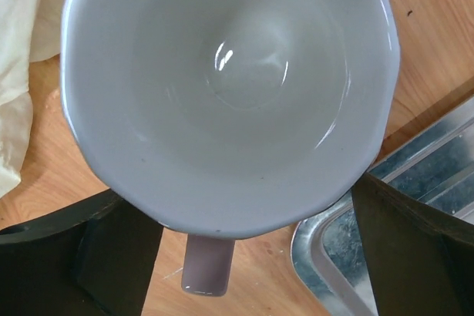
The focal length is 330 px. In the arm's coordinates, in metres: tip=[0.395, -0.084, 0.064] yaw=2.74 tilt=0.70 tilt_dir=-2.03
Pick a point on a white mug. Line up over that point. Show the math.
White mug: pixel (199, 152)
Where the gripper would land: (259, 150)
Offset right in the picture ≈ -0.018 m
Offset up in the picture ≈ 0.025 m
Picture right, in the arm's axes = (cos(yaw), sin(yaw)) = (cos(2.74), sin(2.74)) = (-0.920, 0.391)
Picture up, in the arm's axes = (-sin(yaw), cos(yaw)) = (-0.391, -0.920)
Move = offset right × picture right + offset up × picture up = -0.018 × (-0.920, 0.391) + 0.025 × (-0.391, -0.920) = (0.007, -0.030) m
New position = tip + move = (0.395, -0.084) + (0.007, -0.030) = (0.402, -0.114) m
Distance to move = √(0.007² + (-0.030)²) = 0.031 m
Lined up to begin with (within 0.02 m)? 0.031 ≥ 0.02, so no
